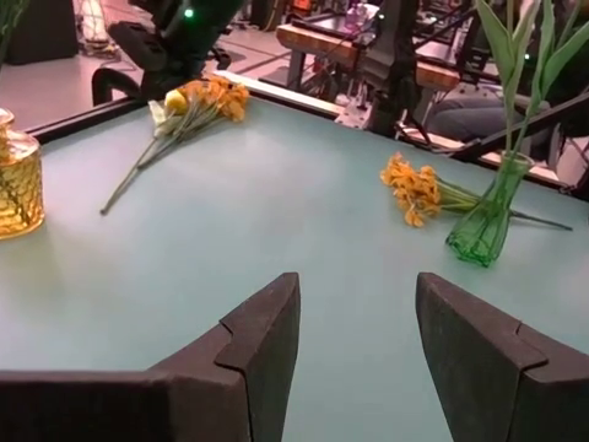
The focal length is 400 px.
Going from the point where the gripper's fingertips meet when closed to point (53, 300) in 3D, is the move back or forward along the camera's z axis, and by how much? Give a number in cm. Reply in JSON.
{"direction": "forward", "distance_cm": 21.4}

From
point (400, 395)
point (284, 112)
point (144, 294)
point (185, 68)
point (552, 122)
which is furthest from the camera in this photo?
point (284, 112)

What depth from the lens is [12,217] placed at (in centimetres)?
36.3

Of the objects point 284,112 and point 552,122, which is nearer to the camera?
point 552,122

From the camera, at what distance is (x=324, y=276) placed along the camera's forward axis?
1.293 ft

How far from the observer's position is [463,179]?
2.028ft

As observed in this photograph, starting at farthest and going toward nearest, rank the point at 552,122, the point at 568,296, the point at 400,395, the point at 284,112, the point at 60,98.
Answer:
1. the point at 60,98
2. the point at 284,112
3. the point at 552,122
4. the point at 568,296
5. the point at 400,395

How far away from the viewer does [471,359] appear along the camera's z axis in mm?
71

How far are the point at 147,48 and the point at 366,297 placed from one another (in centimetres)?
34.2

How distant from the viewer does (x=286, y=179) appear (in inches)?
21.42

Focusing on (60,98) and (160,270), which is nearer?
(160,270)

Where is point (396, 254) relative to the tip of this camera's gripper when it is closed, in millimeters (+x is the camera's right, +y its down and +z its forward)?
(98, 18, 337)

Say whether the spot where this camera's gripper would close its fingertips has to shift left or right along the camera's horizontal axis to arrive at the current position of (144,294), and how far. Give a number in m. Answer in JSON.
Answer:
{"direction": "left", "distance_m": 0.144}

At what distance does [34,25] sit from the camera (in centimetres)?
325.7

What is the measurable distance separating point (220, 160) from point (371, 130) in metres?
0.292

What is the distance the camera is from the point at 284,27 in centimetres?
165.7

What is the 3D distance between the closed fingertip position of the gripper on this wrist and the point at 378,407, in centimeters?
21.6

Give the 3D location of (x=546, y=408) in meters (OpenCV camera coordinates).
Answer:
(0.035, 0.026, 0.052)

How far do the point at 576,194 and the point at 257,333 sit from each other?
2.414 feet

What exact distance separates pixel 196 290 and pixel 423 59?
5.783 feet

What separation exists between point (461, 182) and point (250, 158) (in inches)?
12.94

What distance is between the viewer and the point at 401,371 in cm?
31.5

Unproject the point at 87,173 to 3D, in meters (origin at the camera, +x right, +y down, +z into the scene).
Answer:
(-0.237, -0.054, 0.476)

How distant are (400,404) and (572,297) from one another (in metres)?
0.283

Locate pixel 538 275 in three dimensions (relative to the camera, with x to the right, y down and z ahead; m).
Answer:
(0.294, 0.066, 0.456)

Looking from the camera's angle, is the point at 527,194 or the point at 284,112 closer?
the point at 527,194

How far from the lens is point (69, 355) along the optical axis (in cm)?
28.7
